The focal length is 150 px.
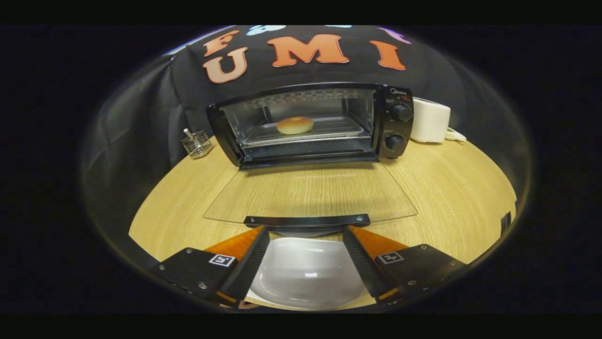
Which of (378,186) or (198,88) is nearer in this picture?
(378,186)

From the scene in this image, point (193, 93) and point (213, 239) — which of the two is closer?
point (213, 239)

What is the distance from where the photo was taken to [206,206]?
0.836 ft

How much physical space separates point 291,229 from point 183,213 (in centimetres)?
25.0

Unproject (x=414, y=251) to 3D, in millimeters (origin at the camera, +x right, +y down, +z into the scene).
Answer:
(74, 59, 72)

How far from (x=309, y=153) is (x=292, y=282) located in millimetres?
242

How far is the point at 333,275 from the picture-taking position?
5.23 inches

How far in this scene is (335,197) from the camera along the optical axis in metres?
0.23

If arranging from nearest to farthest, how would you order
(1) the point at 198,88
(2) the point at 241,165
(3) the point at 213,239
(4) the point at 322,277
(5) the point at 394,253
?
(5) the point at 394,253 → (4) the point at 322,277 → (3) the point at 213,239 → (2) the point at 241,165 → (1) the point at 198,88

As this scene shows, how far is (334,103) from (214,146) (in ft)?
1.61

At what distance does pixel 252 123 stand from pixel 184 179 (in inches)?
11.18

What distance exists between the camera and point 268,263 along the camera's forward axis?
0.15 meters

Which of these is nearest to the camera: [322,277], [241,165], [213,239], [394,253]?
[394,253]

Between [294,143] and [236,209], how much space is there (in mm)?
170

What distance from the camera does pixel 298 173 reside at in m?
0.30

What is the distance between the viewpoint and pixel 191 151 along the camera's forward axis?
1.517 ft

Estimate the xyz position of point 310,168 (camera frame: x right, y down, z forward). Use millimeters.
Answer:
(10, -16, 303)

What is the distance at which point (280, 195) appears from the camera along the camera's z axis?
0.835 feet

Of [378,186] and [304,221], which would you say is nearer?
[304,221]

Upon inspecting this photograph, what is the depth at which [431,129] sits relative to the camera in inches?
12.69

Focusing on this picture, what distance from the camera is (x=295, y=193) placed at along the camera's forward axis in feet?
0.83

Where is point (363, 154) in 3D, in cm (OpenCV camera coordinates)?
(10.8, -4.4, 26.6)

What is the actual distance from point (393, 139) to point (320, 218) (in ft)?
0.65
